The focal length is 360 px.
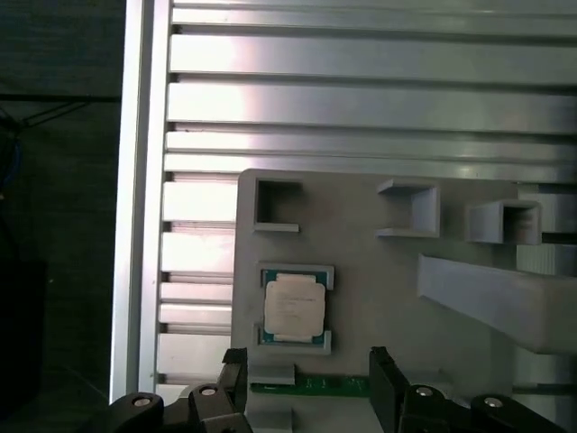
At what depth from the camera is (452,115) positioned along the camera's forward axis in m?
0.285

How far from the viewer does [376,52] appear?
0.287 meters

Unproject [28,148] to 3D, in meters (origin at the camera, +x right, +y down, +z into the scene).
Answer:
(-0.833, -0.232, 1.141)

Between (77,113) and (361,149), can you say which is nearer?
(361,149)

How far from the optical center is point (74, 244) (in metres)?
1.132

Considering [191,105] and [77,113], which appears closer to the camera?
[191,105]

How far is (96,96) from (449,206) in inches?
44.07

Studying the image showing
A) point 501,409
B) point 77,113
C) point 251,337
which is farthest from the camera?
point 77,113

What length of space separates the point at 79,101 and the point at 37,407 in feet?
3.146

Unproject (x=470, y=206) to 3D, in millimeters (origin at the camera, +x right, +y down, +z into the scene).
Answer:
(142, -11, 276)

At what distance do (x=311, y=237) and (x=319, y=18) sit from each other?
17.7 cm

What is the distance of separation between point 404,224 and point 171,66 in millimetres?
223

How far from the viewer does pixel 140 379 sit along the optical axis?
280mm

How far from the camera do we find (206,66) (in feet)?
0.941

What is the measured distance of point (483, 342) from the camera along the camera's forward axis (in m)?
0.274

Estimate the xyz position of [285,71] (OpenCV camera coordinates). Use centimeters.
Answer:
(-0.1, -11.9, 28.6)

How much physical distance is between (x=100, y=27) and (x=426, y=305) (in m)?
1.340

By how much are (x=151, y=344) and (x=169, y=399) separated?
4.4 cm

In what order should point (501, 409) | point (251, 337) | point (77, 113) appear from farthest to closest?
point (77, 113)
point (251, 337)
point (501, 409)

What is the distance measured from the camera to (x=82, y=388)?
111.9 cm

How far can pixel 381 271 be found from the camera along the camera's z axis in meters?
0.275

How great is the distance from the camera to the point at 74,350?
1120 mm

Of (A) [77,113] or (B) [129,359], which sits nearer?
(B) [129,359]
